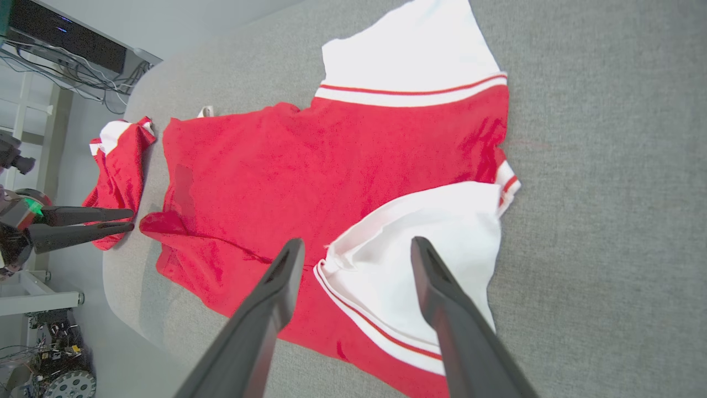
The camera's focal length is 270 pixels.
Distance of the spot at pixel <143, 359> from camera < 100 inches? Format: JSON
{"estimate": true}

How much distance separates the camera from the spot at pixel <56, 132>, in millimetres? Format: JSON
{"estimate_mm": 1744}

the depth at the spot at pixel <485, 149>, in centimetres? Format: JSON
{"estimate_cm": 18}

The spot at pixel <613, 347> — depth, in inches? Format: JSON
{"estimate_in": 6}

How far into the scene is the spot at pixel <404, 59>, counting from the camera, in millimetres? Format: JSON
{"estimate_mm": 225}

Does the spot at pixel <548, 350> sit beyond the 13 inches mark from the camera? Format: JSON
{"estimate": false}

